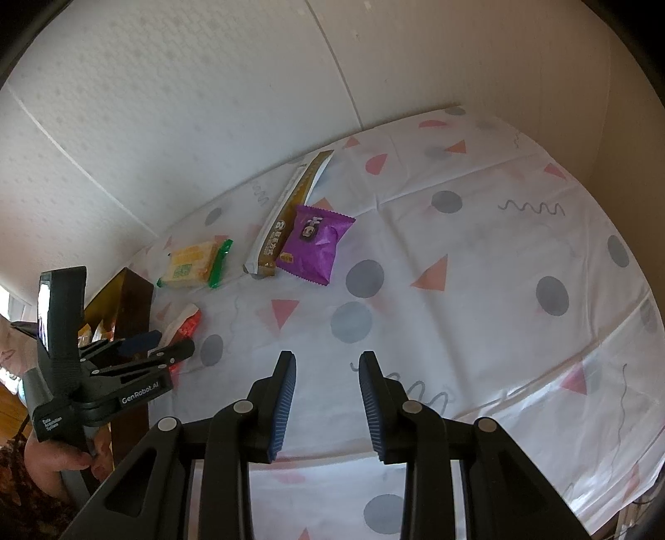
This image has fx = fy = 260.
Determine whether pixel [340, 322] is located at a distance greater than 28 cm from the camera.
No

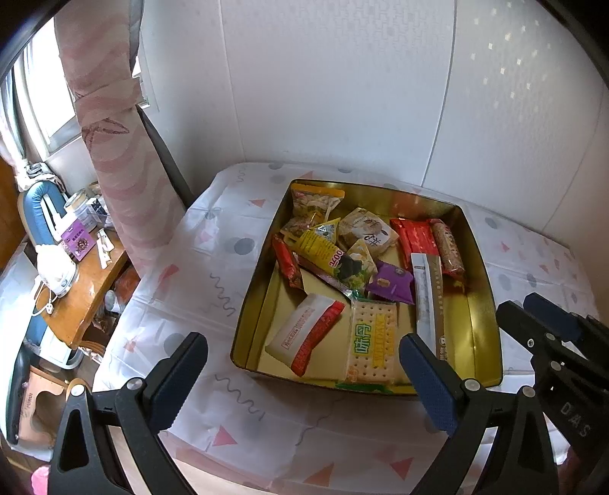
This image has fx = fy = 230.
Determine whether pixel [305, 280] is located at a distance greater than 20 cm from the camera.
Yes

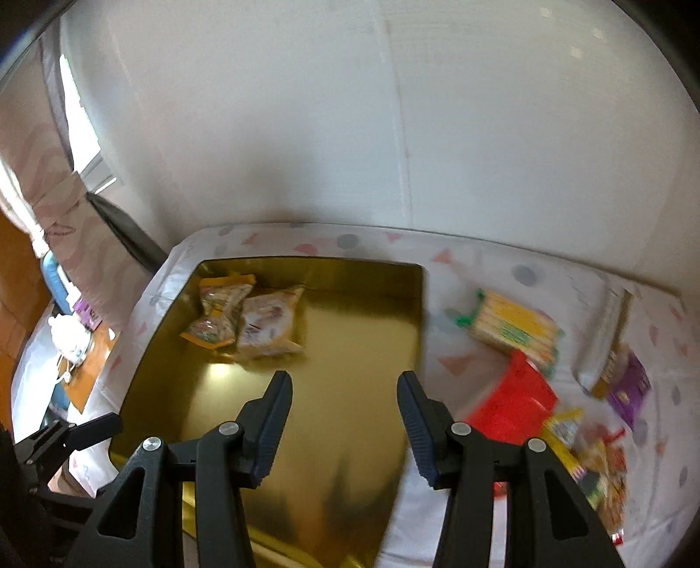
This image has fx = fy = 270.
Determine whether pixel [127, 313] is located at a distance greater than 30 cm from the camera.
Yes

